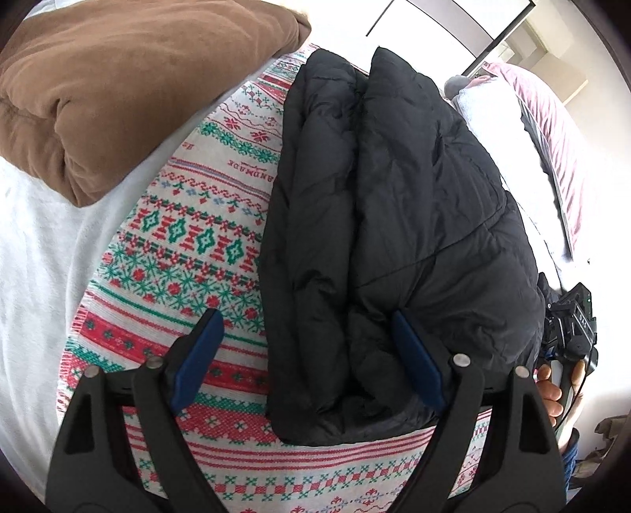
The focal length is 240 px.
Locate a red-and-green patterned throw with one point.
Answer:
(189, 252)

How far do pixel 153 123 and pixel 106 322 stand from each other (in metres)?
0.131

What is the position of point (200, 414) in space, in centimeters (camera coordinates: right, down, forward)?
(-5.7, 8.8, 9.9)

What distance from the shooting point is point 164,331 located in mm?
115

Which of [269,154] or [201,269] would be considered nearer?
[201,269]

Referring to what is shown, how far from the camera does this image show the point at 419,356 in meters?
0.079

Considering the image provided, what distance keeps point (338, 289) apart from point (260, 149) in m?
0.147

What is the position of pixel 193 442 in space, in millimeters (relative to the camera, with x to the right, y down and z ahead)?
(-60, 103, 89)

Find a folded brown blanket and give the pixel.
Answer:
(118, 91)

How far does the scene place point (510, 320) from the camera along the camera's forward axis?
97mm

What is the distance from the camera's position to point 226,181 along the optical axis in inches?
6.64

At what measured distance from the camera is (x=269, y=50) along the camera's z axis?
0.211m

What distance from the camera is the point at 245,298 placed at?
0.141 metres

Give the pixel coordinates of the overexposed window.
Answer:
[429,28]

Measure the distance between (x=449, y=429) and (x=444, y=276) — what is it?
0.284 ft

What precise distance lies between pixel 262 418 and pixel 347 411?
0.175ft

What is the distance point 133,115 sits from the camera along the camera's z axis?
0.109 m

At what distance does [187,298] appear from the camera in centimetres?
12.8

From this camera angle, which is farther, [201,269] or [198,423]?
[201,269]

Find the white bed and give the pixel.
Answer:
(35, 245)

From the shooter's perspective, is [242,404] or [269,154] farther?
[269,154]
